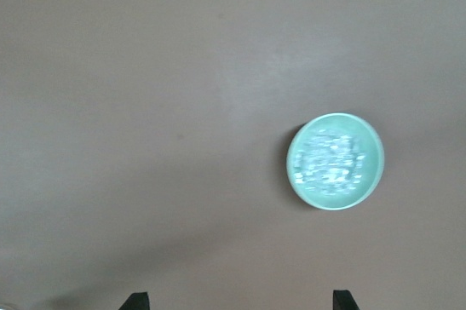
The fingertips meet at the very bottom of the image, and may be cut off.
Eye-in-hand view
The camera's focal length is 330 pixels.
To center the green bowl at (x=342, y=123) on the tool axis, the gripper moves 13 cm right and 10 cm up.
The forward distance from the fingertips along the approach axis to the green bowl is 32 cm.
